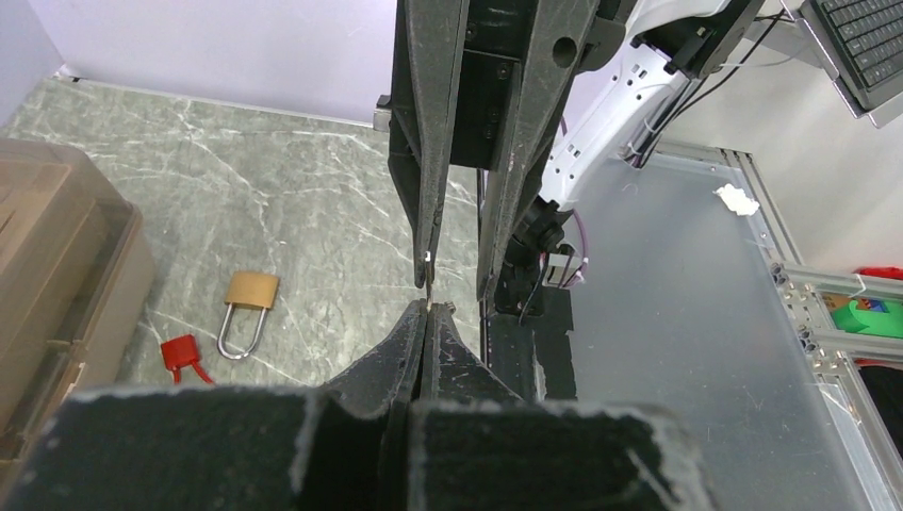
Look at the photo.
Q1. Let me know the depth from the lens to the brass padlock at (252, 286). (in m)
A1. 0.581 metres

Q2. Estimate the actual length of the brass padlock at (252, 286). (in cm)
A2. 11.1 centimetres

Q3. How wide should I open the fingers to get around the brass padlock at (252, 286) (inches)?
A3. 1.9 inches

